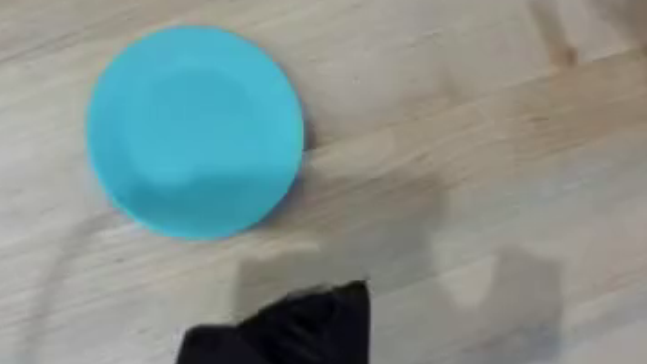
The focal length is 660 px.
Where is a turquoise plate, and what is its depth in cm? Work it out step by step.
Location: (195, 131)
Opposite edges: (88, 132), (306, 132)
Size in the image = 306 - 88 = 218 px
True size ≈ 11.6 cm
Depth = focal length · true size / size in the image = 660 · 11.6 / 218 = 35.1 cm
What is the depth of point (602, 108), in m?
0.403
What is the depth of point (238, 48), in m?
0.362
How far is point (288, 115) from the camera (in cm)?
36.7
